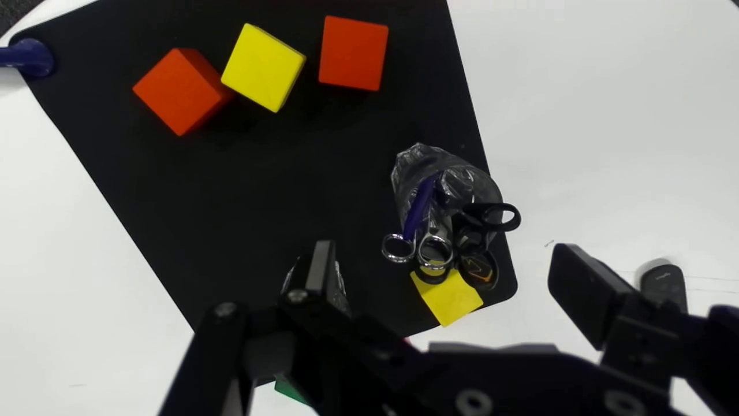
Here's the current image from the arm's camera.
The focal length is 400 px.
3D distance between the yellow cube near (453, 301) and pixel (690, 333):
30.5 centimetres
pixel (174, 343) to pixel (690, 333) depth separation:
35.5 centimetres
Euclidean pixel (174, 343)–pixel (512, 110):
45.3 centimetres
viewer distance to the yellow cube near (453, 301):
40.5 centimetres
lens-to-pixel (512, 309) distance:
48.0 centimetres
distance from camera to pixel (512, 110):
39.1 centimetres
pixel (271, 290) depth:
44.4 centimetres
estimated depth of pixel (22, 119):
36.1 centimetres
